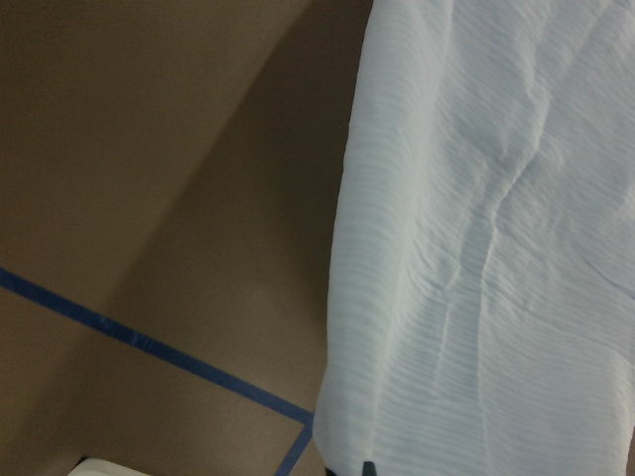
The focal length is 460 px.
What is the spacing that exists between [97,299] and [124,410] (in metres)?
0.073

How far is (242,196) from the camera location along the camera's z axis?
290 millimetres

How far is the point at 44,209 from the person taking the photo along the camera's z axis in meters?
0.263

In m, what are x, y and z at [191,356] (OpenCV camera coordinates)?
(-0.081, 0.075, 0.298)

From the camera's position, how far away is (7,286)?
26.2 centimetres

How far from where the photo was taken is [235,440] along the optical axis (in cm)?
31.4

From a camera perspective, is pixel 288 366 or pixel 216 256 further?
pixel 288 366

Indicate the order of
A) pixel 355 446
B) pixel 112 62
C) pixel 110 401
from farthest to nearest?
pixel 110 401
pixel 112 62
pixel 355 446

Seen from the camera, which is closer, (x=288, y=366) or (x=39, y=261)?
(x=39, y=261)

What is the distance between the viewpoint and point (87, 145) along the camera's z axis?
0.263m

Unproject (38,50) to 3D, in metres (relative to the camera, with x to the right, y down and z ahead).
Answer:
(-0.152, -0.104, 0.249)

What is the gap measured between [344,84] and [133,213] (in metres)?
0.153

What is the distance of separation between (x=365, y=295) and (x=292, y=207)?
0.108 m

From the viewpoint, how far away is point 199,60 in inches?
10.69

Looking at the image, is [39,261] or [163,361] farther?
[163,361]

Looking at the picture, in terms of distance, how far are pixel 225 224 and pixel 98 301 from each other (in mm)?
89

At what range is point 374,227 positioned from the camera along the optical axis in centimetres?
22.6

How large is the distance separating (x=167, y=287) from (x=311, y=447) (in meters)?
0.154

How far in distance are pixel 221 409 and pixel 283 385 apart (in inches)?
1.71

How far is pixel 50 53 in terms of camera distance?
0.824 ft

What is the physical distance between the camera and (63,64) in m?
0.254

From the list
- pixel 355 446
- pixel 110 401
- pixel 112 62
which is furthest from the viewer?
pixel 110 401

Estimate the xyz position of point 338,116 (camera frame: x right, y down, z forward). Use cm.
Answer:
(1.3, -7.9, 29.5)
